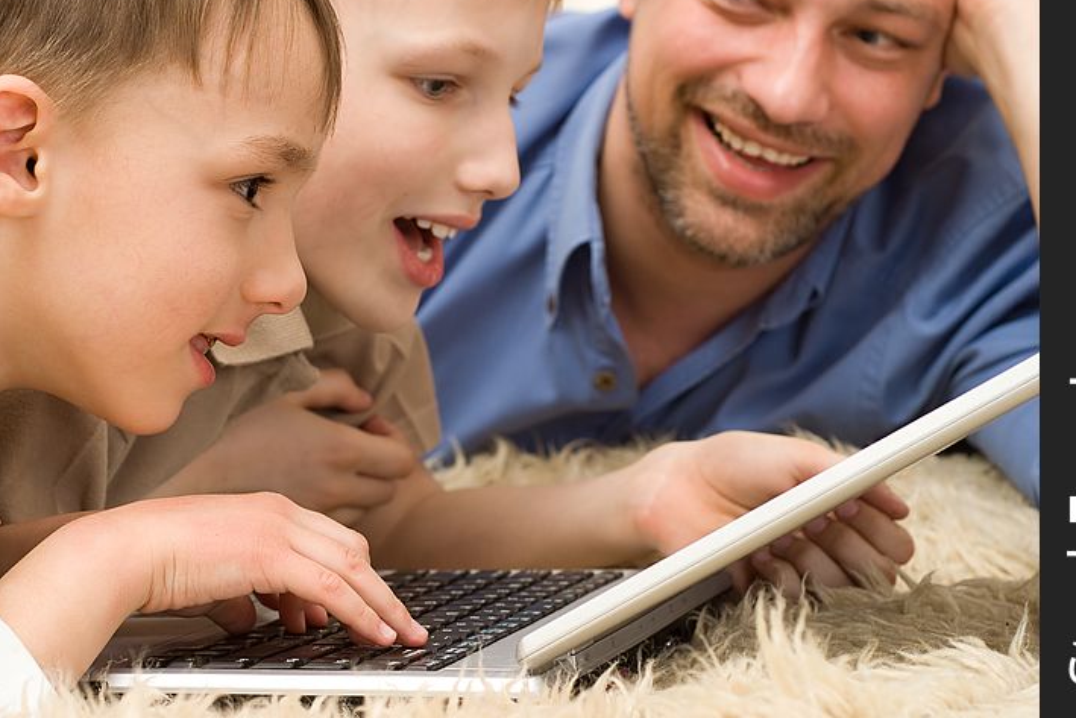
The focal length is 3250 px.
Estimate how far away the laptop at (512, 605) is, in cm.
114.4
